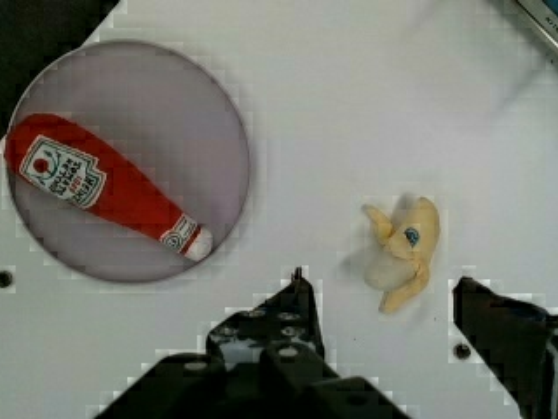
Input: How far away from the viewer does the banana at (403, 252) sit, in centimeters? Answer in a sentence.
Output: The distance between the lens and the banana at (403, 252) is 56 cm.
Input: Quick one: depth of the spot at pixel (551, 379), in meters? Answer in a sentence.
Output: The range from the camera to the spot at pixel (551, 379) is 0.12 m.
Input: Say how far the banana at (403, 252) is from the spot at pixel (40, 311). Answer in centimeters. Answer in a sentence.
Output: A string stretched from the banana at (403, 252) to the spot at pixel (40, 311) would measure 38 cm.
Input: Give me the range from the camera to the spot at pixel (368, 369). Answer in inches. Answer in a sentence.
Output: The distance between the lens and the spot at pixel (368, 369) is 23 in.
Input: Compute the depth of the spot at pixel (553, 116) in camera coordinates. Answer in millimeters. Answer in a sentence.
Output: The spot at pixel (553, 116) is at a depth of 576 mm.
